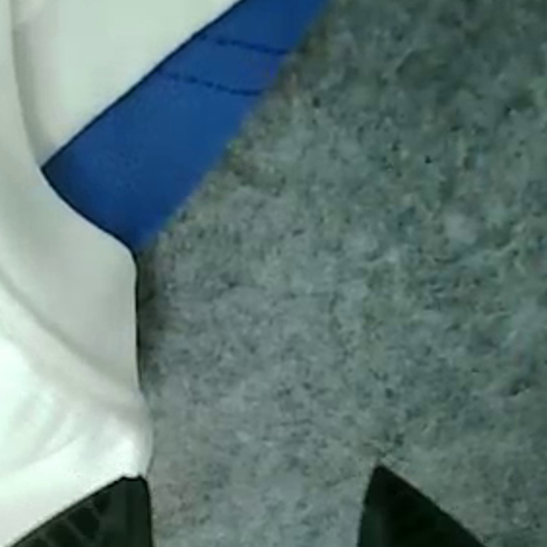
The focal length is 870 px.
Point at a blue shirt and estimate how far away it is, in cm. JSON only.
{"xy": [191, 113], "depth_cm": 13.2}
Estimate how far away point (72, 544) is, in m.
0.113
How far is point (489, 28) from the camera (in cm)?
14.3
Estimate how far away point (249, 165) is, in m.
0.152
